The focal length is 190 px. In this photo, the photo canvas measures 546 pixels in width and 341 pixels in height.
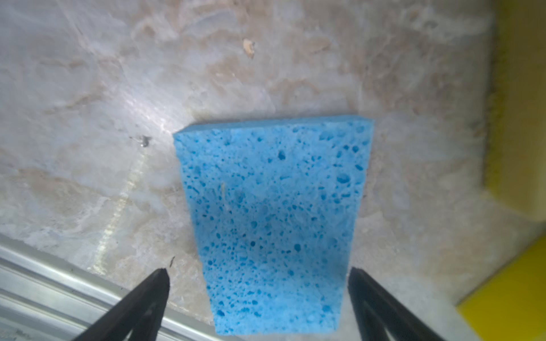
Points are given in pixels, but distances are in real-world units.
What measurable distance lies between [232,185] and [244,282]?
54mm

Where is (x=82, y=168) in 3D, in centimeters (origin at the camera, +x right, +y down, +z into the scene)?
(-8.5, -0.1, 9.3)

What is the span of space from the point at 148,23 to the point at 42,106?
60 millimetres

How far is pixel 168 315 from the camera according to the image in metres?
0.135

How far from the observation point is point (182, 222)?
10.4 cm

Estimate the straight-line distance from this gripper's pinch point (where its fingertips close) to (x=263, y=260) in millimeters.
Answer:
9

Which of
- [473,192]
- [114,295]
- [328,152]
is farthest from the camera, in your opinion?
[114,295]

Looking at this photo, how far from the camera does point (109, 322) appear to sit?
0.063 meters

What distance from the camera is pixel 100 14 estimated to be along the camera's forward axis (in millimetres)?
70

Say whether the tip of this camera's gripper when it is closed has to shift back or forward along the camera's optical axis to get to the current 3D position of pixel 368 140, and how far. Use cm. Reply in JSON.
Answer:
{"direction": "back", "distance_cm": 2.3}

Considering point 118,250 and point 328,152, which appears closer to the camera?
point 328,152

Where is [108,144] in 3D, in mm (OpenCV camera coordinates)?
(-69, -11, 88)

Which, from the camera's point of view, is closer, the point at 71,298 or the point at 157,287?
the point at 157,287

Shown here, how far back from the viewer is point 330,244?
0.090 m

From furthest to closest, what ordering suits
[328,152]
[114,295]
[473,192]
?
[114,295] > [473,192] > [328,152]

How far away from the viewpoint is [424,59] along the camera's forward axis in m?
0.073

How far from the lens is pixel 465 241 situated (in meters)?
0.106

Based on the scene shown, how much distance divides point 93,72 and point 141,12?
0.099ft

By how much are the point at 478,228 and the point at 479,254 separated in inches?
0.78

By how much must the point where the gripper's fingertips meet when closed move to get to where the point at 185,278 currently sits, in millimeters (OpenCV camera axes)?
(-45, 13, 26)

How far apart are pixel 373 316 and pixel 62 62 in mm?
159

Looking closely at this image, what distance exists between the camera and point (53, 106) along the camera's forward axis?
82mm

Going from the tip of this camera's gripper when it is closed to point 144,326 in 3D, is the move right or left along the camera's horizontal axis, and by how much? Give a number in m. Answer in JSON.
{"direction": "left", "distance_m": 0.047}

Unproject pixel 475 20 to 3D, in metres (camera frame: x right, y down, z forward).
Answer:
(0.078, -0.050, 0.068)

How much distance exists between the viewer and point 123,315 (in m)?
0.066

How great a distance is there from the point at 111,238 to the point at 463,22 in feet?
0.603

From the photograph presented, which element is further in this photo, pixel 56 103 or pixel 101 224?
pixel 101 224
